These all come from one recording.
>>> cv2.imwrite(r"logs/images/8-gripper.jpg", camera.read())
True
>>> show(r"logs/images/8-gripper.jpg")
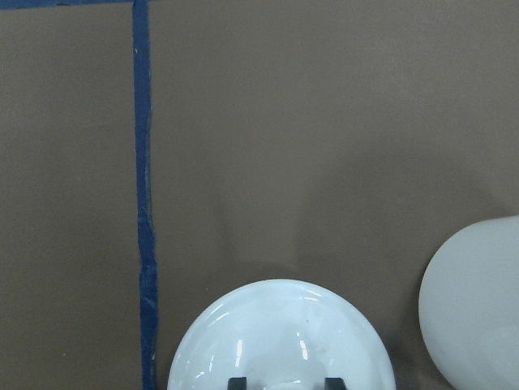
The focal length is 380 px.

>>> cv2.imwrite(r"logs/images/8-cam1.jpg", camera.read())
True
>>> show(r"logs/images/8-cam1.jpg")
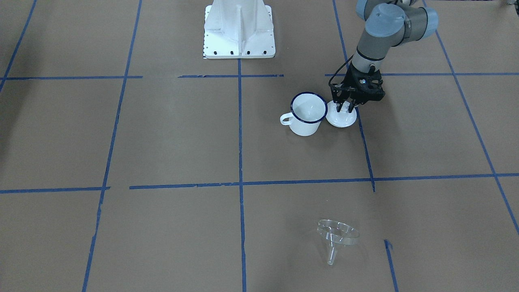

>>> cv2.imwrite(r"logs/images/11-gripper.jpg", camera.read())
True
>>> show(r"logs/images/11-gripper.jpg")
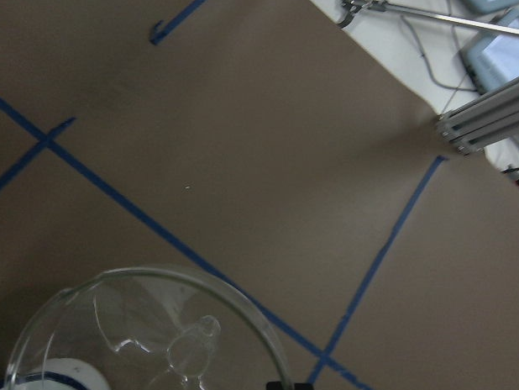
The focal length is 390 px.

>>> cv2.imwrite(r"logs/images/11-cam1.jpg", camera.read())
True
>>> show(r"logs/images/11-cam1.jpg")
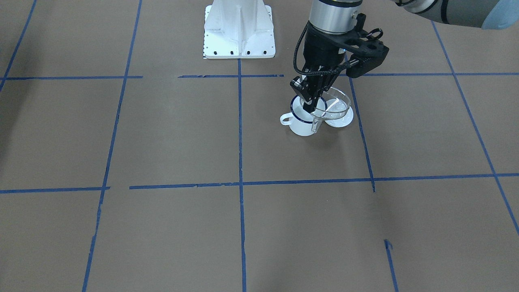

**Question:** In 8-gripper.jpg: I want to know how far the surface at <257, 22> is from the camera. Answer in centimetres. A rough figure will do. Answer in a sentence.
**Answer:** The camera is 22 cm from the surface at <257, 22>.

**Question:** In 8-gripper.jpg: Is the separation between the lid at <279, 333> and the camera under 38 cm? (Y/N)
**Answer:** Y

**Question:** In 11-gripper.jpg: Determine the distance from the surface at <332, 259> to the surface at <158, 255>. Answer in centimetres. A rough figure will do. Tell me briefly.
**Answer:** Roughly 23 cm.

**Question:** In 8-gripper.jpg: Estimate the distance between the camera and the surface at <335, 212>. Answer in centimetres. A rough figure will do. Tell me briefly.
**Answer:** Maybe 21 cm.

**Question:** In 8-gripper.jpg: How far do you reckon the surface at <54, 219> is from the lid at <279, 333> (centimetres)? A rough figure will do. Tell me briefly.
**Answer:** About 13 cm apart.

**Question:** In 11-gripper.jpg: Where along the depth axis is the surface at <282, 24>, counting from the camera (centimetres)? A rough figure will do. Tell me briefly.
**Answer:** Maybe 57 cm.

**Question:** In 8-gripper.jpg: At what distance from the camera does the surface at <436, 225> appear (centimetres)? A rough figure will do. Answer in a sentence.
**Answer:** I'd estimate 21 cm.

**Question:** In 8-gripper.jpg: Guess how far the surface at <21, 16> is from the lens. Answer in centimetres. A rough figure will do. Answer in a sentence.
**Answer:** The surface at <21, 16> sits about 22 cm away.

